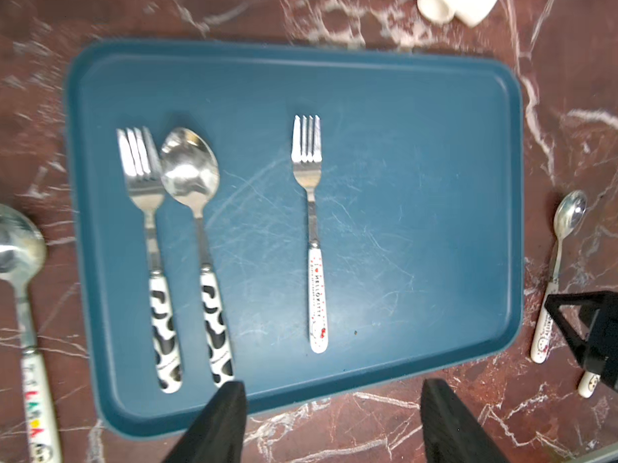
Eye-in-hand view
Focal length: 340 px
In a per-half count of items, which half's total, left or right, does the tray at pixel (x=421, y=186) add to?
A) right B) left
A) right
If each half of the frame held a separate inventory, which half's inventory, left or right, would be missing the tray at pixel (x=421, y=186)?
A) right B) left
B) left
